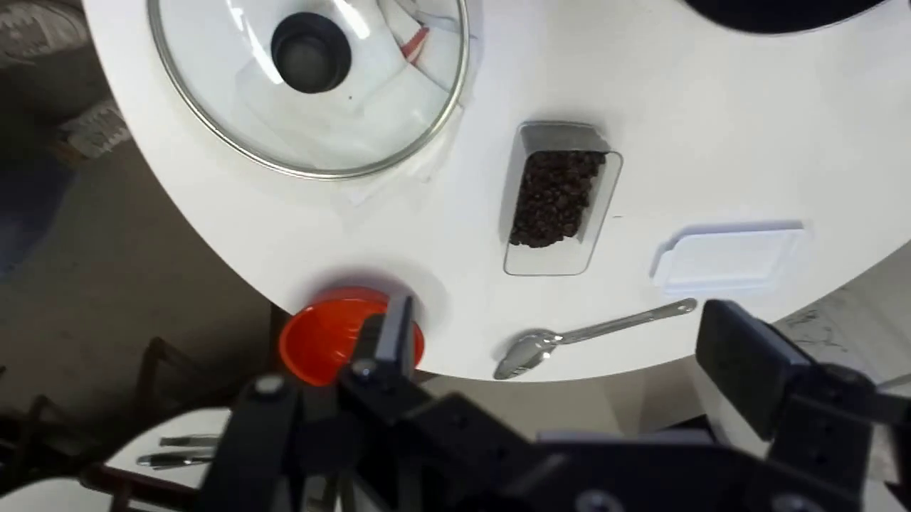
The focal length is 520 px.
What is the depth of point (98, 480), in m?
1.550
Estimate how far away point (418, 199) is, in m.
0.547
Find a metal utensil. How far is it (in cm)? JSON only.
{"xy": [532, 345], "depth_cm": 71.9}
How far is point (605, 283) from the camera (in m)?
0.671
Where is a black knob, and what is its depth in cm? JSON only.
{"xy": [311, 50], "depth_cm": 37.7}
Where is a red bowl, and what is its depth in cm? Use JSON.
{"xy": [317, 338], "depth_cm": 63.5}
